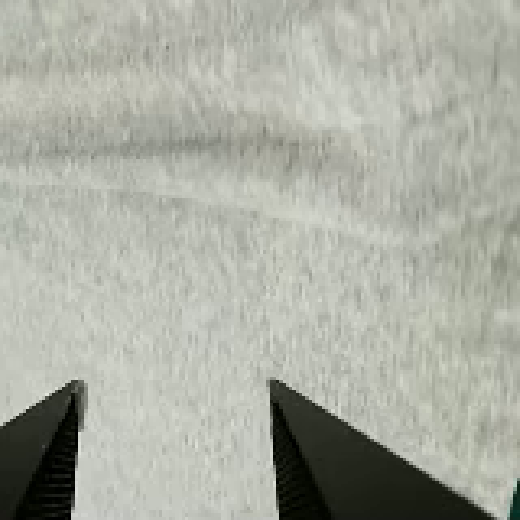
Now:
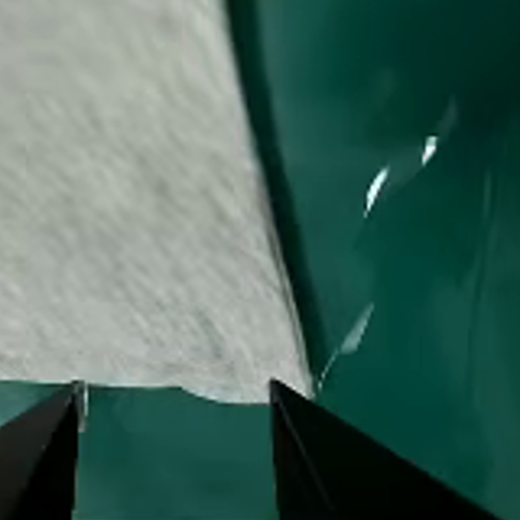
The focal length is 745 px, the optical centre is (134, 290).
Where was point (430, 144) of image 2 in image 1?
out of view
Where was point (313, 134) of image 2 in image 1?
out of view
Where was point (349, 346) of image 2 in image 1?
out of view
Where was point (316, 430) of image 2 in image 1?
on the gripper
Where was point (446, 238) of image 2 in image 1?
out of view
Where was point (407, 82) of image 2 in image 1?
out of view
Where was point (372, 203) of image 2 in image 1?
out of view
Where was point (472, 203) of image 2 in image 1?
out of view
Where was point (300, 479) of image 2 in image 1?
on the gripper
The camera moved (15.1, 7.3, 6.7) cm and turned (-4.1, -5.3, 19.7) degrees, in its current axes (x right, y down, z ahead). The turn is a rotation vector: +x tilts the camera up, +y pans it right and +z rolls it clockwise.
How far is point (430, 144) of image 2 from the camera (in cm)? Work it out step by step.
In image 1: out of view, so can't triangulate
Depth by eye ≈ 19.6 cm
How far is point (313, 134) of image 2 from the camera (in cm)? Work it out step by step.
In image 1: out of view, so can't triangulate
Depth by eye ≈ 20.6 cm
